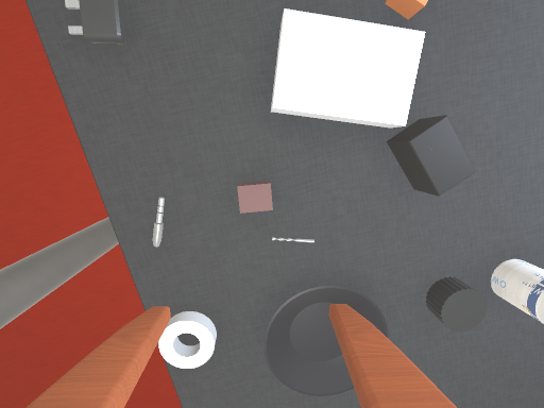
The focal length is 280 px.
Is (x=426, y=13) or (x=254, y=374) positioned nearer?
(x=426, y=13)

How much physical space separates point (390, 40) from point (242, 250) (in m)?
0.263

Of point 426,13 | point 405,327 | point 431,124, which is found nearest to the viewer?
point 431,124

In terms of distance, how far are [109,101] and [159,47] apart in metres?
0.076

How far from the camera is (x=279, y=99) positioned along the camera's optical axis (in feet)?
0.891

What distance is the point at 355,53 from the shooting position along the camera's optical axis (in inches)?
10.51

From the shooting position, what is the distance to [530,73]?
0.314 metres

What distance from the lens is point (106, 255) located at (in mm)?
1190

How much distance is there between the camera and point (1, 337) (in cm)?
123.8

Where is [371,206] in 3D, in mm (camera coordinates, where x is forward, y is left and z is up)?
(335, -117, -3)

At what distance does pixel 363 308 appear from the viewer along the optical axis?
1.130ft

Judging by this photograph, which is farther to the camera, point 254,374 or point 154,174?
point 254,374

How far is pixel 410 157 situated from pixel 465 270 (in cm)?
18.0

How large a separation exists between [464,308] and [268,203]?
26.4 cm

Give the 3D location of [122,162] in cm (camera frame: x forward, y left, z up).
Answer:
(30.9, 16.2, 4.6)

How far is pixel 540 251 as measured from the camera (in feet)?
1.179

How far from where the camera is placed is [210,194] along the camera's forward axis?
322mm
